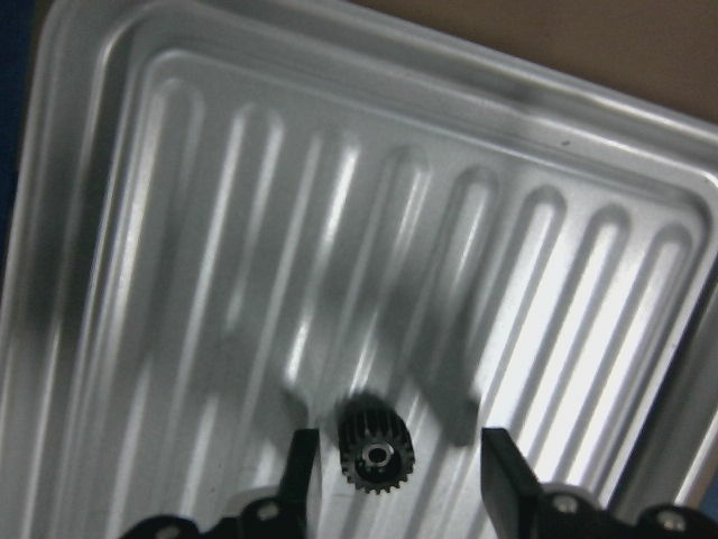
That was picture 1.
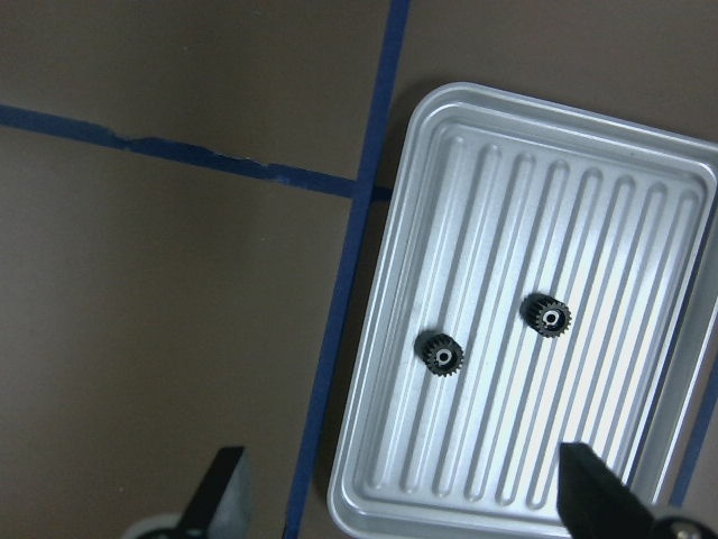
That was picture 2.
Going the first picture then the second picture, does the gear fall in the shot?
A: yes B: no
B: no
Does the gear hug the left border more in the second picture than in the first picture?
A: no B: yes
A: no
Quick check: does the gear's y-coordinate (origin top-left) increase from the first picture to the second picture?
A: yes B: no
B: no
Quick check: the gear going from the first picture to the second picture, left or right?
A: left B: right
B: right
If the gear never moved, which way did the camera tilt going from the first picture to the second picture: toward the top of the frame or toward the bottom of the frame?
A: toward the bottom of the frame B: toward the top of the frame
A: toward the bottom of the frame
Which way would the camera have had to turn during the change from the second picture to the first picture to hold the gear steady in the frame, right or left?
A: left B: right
A: left
